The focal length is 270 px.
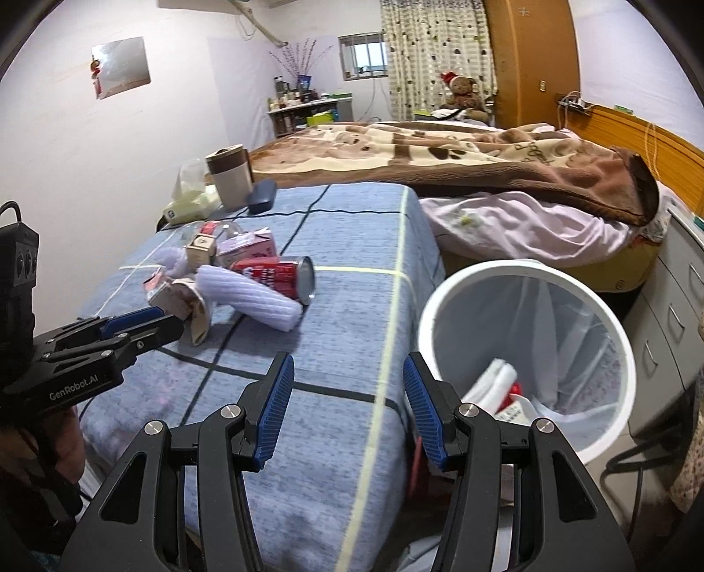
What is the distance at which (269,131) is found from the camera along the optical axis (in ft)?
7.28

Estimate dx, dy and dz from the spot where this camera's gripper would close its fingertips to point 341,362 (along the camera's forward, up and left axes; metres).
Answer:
(0.095, -0.023, 0.004)

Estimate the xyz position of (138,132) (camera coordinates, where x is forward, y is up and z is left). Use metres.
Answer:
(0.991, 0.900, 1.165)

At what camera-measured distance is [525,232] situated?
1.690 feet

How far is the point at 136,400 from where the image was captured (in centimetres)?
20.6

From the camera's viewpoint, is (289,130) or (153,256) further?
(289,130)

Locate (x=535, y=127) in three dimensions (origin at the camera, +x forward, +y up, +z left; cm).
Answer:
(122.5, 110.1, -128.1)

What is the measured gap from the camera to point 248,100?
182.6 centimetres

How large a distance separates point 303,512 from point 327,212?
0.42 m

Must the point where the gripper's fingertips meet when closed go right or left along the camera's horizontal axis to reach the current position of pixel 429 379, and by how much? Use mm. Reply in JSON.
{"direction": "right", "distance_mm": 30}

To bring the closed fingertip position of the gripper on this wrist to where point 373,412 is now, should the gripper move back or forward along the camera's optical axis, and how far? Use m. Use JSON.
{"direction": "forward", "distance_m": 0.058}

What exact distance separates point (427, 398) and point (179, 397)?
0.23 metres

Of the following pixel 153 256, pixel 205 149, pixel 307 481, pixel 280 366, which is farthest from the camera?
pixel 205 149

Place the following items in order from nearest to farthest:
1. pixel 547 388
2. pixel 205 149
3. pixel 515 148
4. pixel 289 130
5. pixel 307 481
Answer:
1. pixel 307 481
2. pixel 547 388
3. pixel 515 148
4. pixel 205 149
5. pixel 289 130

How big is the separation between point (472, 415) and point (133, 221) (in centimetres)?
166.3

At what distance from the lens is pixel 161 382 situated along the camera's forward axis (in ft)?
0.73

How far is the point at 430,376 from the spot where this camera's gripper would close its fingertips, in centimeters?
4.6

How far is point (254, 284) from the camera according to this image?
246 mm

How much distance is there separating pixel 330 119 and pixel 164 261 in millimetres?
2413

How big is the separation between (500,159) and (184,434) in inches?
41.82

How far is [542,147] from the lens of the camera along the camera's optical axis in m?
0.68

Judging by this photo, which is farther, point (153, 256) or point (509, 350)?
point (153, 256)

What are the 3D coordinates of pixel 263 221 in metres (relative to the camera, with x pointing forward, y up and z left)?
(0.463, 0.128, 0.147)

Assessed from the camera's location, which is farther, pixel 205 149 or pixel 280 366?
pixel 205 149

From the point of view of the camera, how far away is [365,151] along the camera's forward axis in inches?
37.74

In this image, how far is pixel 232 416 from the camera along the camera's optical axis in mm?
72

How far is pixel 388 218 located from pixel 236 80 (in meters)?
2.26
